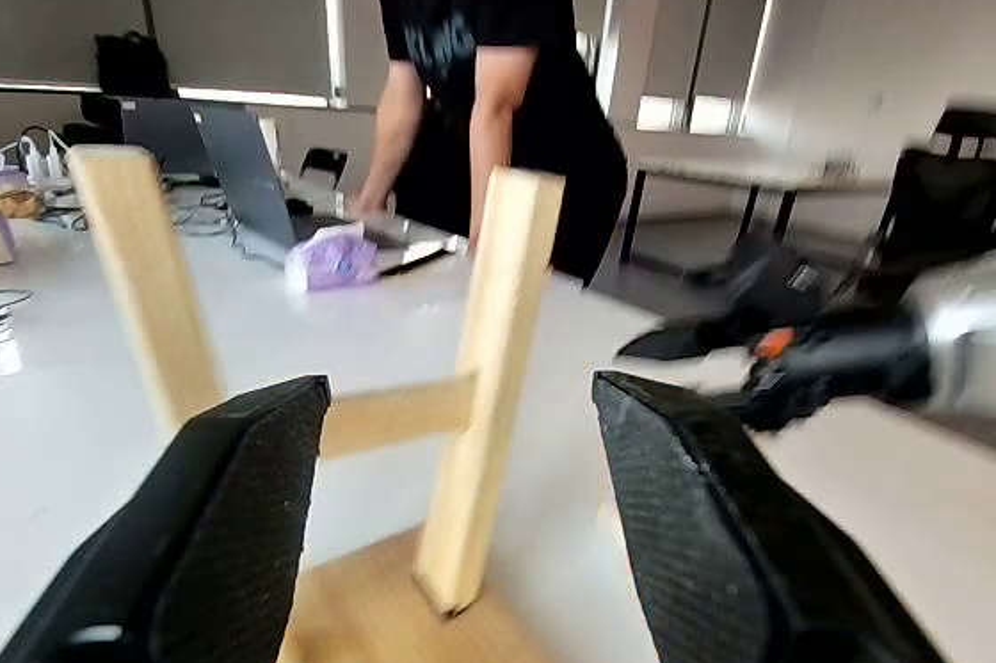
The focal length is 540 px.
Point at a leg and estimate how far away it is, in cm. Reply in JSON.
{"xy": [523, 203], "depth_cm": 24.7}
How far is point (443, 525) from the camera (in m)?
0.28
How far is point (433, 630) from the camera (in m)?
0.27
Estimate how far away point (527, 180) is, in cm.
24.5
